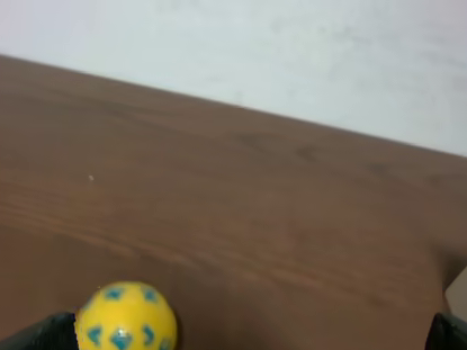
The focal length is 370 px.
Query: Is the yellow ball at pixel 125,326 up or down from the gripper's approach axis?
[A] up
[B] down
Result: B
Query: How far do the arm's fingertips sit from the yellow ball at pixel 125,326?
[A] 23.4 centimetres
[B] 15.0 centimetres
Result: B
